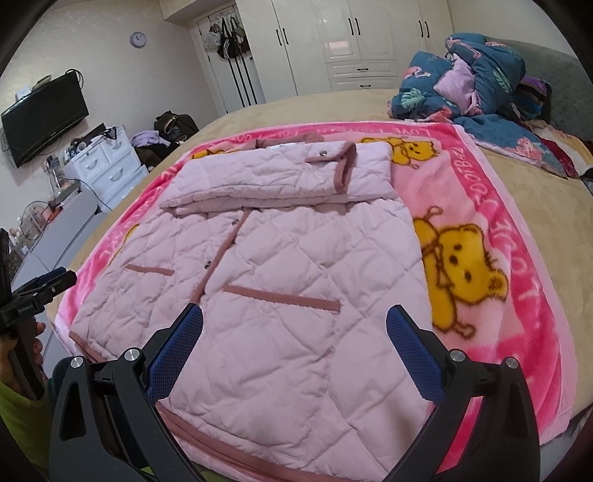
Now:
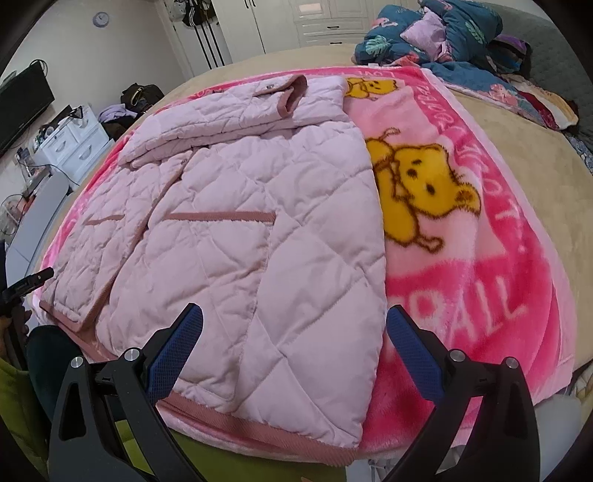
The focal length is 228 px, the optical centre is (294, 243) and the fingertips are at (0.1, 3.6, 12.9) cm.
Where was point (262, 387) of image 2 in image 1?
[333, 450]
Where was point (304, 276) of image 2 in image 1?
[372, 368]
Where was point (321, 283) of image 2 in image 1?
[385, 373]
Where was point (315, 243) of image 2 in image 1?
[379, 337]
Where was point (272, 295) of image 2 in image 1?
[345, 382]
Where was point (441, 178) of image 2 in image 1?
[477, 263]
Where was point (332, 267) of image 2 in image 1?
[393, 358]
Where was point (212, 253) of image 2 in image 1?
[283, 336]
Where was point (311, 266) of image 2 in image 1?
[377, 359]
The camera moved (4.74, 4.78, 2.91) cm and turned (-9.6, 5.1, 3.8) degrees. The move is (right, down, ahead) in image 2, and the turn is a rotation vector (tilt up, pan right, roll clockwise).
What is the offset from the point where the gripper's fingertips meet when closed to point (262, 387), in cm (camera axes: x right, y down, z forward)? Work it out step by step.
Match in image 1: (333, 450)
Lens distortion: too large to triangulate
Estimated depth: about 11.4 cm
Right of the camera: about -1.9 cm
Down from the camera: about 8.5 cm
Offset = (right, down, depth) - fingertips = (-1.9, 8.5, 11.4) - (0.1, 3.6, 12.9) = (-2.0, 4.9, -1.5) cm
Would the fingertips close on that exact spot? no
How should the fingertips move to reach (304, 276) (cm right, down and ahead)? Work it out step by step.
Match in image 1: (372, 368)
Lens distortion: too large to triangulate
Estimated depth: about 14.9 cm
Right of the camera = (x - centre x) * depth / focal length = (304 - 294) * 14.9 / 228 = 0.7 cm
Down from the camera = (y - centre y) * depth / focal length = (276 - 243) * 14.9 / 228 = 2.2 cm
Offset = (right, down, depth) - fingertips = (0.7, 2.2, 14.9) - (0.1, 3.6, 12.9) = (0.6, -1.4, 2.0) cm
Would the fingertips close on that exact spot? no
